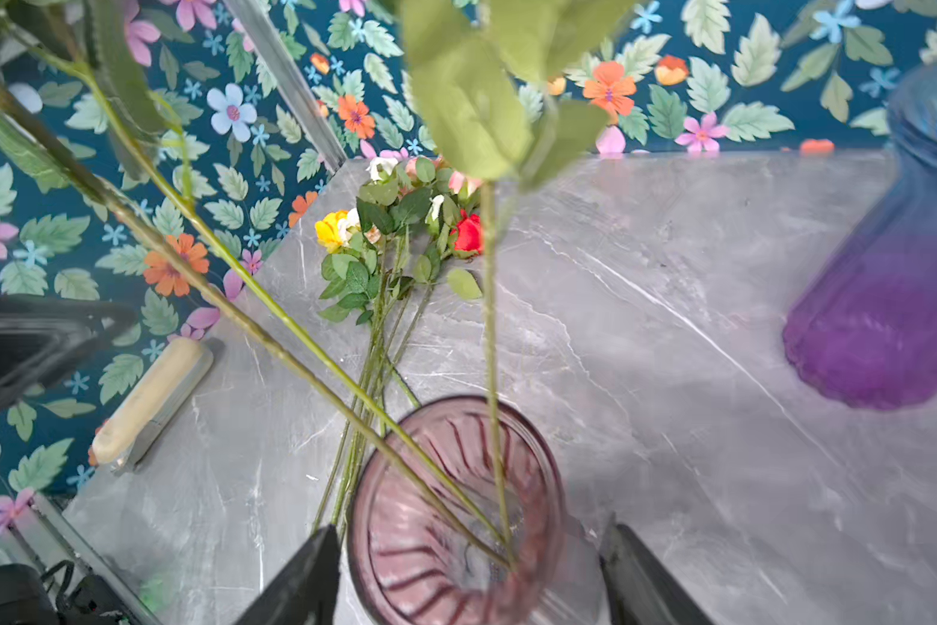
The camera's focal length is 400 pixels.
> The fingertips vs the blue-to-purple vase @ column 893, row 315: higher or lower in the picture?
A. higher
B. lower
B. lower
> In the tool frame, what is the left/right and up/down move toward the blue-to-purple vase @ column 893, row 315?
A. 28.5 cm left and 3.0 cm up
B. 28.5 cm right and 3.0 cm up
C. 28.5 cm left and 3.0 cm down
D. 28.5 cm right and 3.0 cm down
D. 28.5 cm right and 3.0 cm down
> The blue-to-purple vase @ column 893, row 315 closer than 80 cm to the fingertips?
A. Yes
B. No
A. Yes
